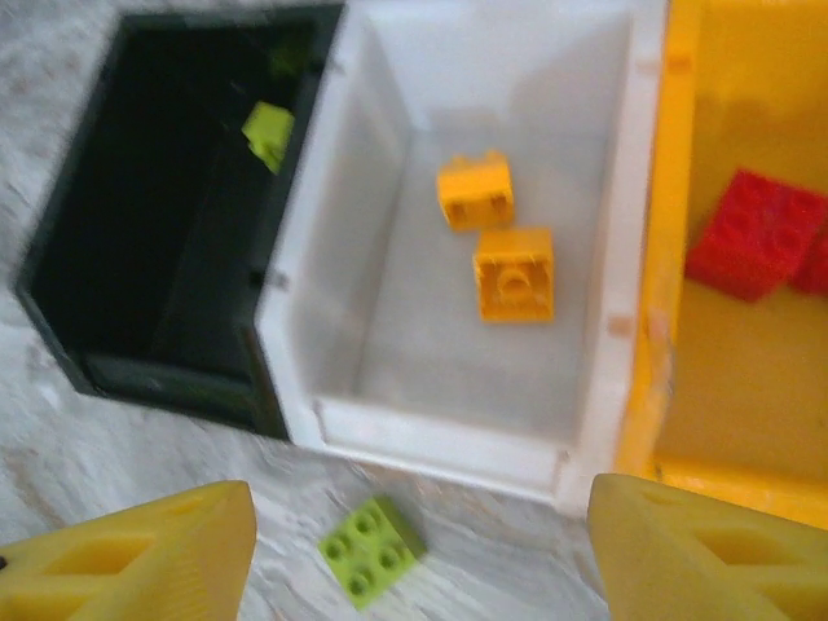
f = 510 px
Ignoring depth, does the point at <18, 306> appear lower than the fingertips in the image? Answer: No.
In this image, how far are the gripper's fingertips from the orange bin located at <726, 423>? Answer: ~161 mm.
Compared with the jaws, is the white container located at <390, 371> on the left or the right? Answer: Left.
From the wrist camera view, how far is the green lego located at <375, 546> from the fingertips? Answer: ~125 mm.
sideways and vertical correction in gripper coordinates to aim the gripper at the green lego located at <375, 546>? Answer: 17 mm to the left, 100 mm down.
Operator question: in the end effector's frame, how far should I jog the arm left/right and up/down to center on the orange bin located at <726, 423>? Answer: 122 mm to the right, 53 mm down.
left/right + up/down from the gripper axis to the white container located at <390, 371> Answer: 13 mm to the left, 56 mm down.
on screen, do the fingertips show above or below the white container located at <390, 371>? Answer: Below.
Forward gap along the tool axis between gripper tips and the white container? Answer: ~134 mm.
